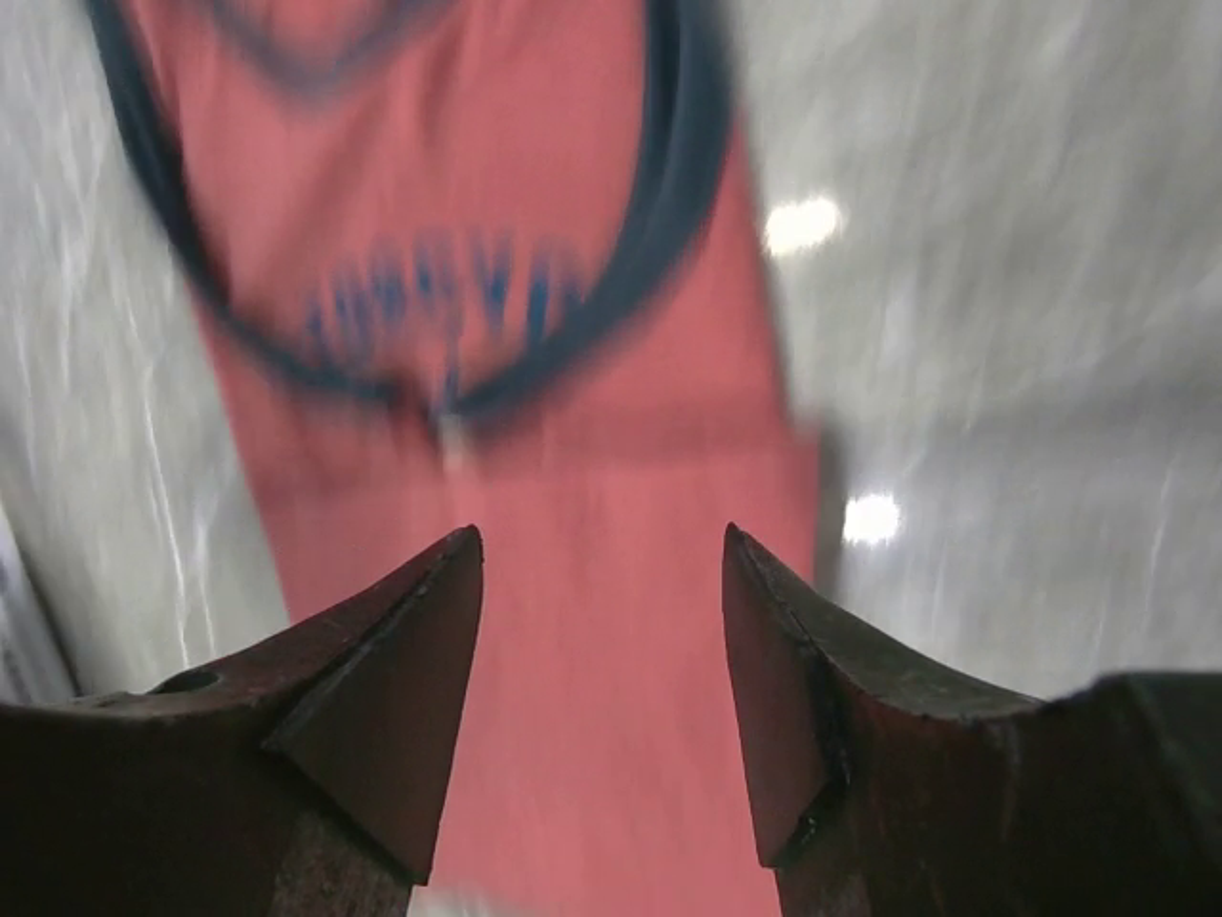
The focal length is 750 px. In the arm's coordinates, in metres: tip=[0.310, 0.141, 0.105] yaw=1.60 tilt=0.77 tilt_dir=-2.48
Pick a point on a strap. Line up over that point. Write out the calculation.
Strap: at (684, 125)
Going straight down, the gripper lands at: (768, 440)
Offset right in the picture: about -0.027 m
Offset up in the picture: about 0.090 m
Picture right, in the arm's axes = (cos(yaw), sin(yaw)) = (cos(1.60), sin(1.60)) = (-0.029, 1.000)
Picture up, in the arm's axes = (-sin(yaw), cos(yaw)) = (-1.000, -0.029)
Move = offset right * picture right + offset up * picture up = -0.027 * (-0.029, 1.000) + 0.090 * (-1.000, -0.029) = (-0.089, -0.030) m
New position = tip + move = (0.310, 0.141) + (-0.089, -0.030) = (0.221, 0.111) m
Distance to move = sqrt((-0.089)^2 + (-0.030)^2) = 0.094 m
Lined up already (within 0.02 m)? 0.094 >= 0.02, so no
